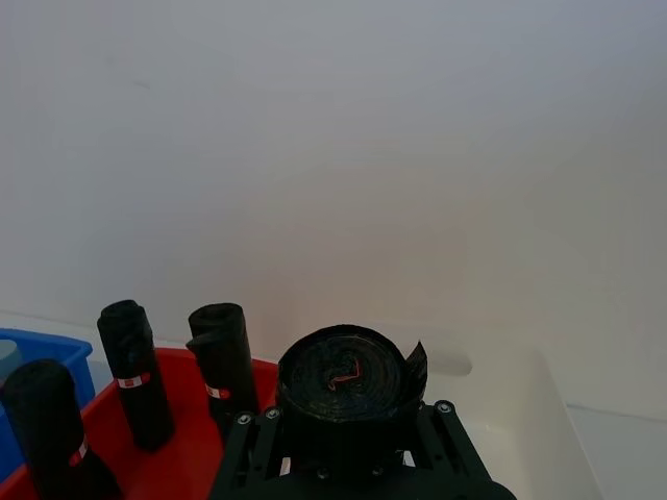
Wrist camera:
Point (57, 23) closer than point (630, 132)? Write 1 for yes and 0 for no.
0
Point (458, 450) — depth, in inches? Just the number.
5
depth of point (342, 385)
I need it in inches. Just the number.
5
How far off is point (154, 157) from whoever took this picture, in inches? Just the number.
19
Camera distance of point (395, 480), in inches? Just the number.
4
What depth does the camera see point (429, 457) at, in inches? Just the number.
5
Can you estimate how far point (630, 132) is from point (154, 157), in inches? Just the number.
19
